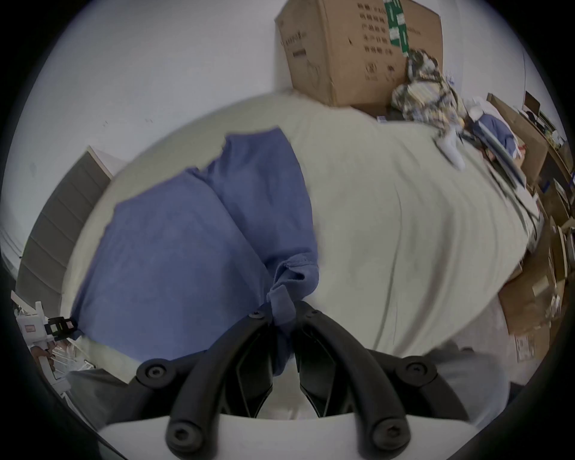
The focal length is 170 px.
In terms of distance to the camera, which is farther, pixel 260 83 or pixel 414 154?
pixel 260 83

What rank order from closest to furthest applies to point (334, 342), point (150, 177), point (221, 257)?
point (334, 342)
point (221, 257)
point (150, 177)

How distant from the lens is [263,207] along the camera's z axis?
216mm

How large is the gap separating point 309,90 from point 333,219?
27.24 inches

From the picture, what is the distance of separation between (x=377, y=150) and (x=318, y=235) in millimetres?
223

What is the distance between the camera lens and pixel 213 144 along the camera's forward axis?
16.48 inches

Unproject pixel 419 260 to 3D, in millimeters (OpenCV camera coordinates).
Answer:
(146, 33, 151)

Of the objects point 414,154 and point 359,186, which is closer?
point 359,186

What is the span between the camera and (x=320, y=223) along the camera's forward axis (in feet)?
0.667

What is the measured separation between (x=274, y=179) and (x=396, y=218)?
176mm

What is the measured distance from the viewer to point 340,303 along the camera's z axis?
0.483ft

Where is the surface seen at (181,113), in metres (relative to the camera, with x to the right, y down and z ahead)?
(-0.660, -0.731, 0.759)

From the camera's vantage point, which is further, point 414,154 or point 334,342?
point 414,154

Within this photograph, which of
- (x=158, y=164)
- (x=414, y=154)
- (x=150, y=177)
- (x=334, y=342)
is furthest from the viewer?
(x=158, y=164)

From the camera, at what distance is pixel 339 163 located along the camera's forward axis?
0.858ft

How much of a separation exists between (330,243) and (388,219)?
0.083 metres

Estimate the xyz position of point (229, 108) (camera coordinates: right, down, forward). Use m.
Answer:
(-0.304, -0.642, 0.713)

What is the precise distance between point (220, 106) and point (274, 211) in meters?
1.024

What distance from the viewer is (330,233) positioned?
0.193 meters

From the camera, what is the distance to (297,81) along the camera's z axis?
0.667 metres

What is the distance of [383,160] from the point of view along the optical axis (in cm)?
25.2

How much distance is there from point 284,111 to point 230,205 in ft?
1.460

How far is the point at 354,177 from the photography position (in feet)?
0.783
